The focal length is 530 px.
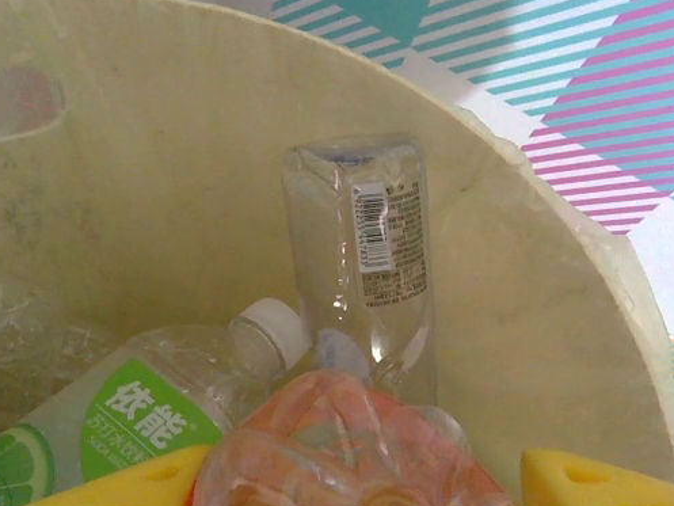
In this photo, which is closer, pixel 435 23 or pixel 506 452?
pixel 506 452

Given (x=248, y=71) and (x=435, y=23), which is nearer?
(x=248, y=71)

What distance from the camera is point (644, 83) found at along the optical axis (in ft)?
0.881

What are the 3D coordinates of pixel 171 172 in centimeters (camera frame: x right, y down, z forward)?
(-7.2, -3.5, 24.0)

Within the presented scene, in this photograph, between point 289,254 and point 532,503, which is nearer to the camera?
point 532,503

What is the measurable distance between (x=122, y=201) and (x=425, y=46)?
7.31 inches

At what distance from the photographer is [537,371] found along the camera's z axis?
0.600ft

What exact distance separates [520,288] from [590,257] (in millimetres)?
29

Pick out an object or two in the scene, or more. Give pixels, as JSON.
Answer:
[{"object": "crushed orange-tinted bottle", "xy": [350, 478]}, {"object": "green-label bottle", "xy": [105, 425]}, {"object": "clear bottle", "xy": [362, 255]}]

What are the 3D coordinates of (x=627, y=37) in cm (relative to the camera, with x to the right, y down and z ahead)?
(14.4, -10.7, 25.9)

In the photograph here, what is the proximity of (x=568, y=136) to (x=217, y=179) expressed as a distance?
0.658 ft

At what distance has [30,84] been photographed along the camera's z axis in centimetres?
18.8

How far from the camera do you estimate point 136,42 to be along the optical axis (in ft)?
0.636

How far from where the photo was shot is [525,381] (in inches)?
7.32

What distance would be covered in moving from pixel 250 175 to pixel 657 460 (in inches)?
7.46

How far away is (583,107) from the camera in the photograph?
0.290 meters

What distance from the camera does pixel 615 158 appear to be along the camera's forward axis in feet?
0.984

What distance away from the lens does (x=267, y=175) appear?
24.4 centimetres
